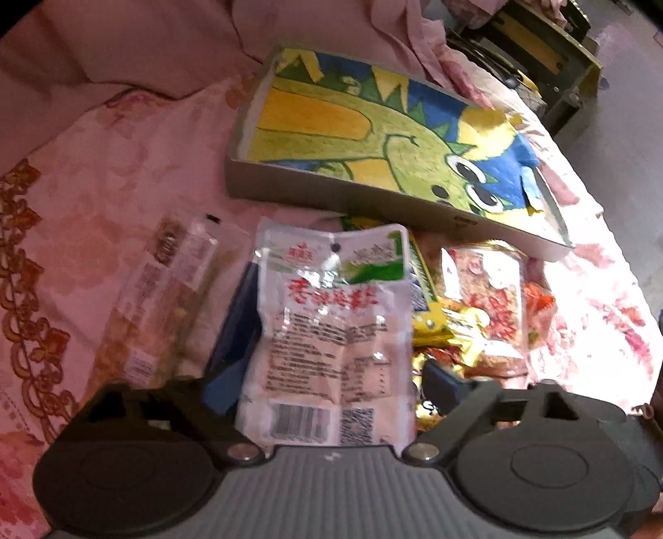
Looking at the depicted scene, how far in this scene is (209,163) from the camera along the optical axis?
0.678ft

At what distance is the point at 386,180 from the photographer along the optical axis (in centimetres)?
25.6

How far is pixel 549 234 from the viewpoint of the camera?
0.293 m

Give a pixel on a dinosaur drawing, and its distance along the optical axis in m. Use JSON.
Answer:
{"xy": [372, 124], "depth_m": 0.295}

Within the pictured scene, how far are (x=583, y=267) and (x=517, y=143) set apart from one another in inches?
8.38

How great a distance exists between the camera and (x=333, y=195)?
0.206 m

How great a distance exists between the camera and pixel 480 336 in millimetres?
189

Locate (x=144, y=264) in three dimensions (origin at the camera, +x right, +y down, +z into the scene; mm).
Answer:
(-96, -12, 135)

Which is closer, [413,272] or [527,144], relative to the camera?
[413,272]

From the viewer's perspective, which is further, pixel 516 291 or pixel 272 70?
pixel 272 70

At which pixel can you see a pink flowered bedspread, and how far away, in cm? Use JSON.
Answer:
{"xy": [103, 166], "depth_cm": 16.8}

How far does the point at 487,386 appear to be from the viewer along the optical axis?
8.9 centimetres

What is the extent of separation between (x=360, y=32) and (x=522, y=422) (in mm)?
524

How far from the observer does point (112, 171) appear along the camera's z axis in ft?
0.555

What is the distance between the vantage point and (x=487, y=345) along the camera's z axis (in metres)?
0.186

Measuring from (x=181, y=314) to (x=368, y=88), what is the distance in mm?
342

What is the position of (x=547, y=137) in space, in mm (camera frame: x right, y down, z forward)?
(361, -254, 380)

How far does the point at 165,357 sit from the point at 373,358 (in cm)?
10.4
